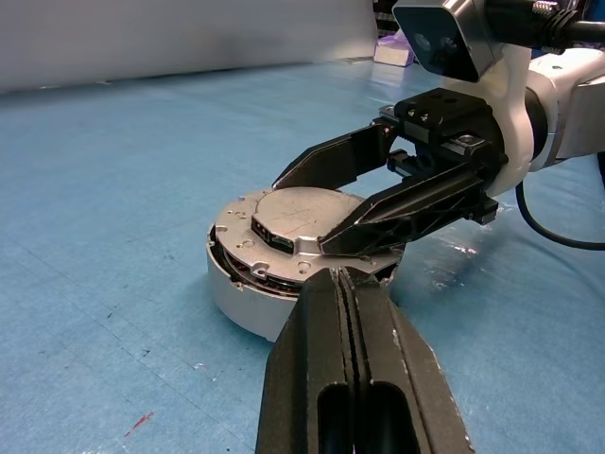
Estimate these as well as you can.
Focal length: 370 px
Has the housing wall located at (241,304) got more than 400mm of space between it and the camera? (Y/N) N
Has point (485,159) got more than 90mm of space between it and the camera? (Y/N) Y
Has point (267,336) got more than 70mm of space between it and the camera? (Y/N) Y
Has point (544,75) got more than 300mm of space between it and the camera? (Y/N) N
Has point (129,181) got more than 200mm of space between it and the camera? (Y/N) Y
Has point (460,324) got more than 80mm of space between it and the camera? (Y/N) Y
